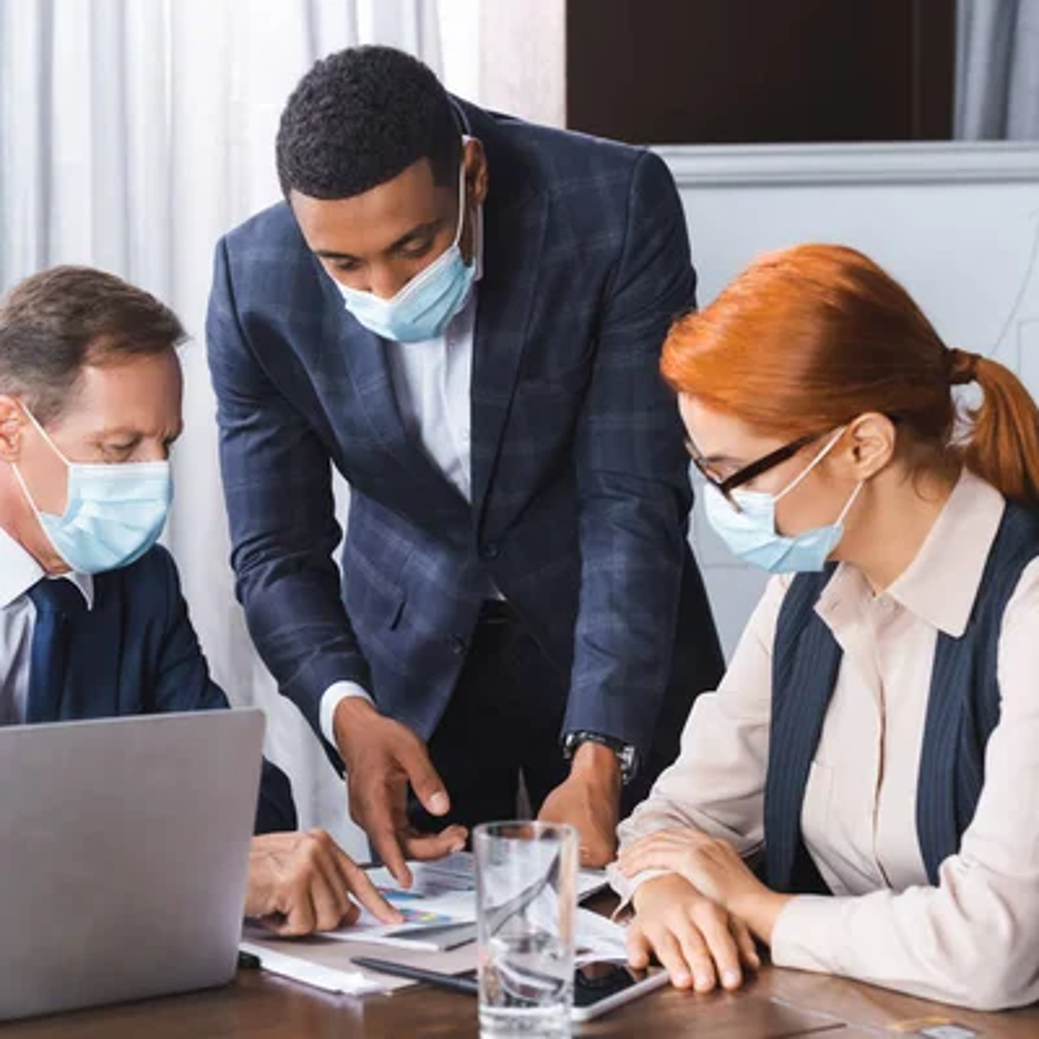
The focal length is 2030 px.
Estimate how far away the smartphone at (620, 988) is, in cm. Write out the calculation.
Edge pixels: (573, 982), (668, 982)
Real span across the view ≈ 7.0 cm
Apparent span = 668 - 573 = 95 px
Distance = focal length × real span / apparent span = 2030 × 7.0 / 95 = 149.6 cm
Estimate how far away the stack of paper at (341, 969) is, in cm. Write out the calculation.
Edge pixels: (240, 951), (476, 963)
Real span across the view ≈ 18.4 cm
Apparent span = √((476 - 240)² + (963 - 951)²) = 236 px
Distance = focal length × real span / apparent span = 2030 × 18.4 / 236 = 158.3 cm
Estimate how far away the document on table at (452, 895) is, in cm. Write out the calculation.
Edge pixels: (325, 935), (598, 891)
Real span across the view ≈ 23.9 cm
Apparent span = √((598 - 325)² + (935 - 891)²) = 277 px
Distance = focal length × real span / apparent span = 2030 × 23.9 / 277 = 175.2 cm
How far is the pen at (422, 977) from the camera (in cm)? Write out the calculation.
Edge pixels: (352, 959), (477, 984)
Real span across the view ≈ 9.6 cm
Apparent span = √((477 - 352)² + (984 - 959)²) = 127 px
Distance = focal length × real span / apparent span = 2030 × 9.6 / 127 = 153.4 cm
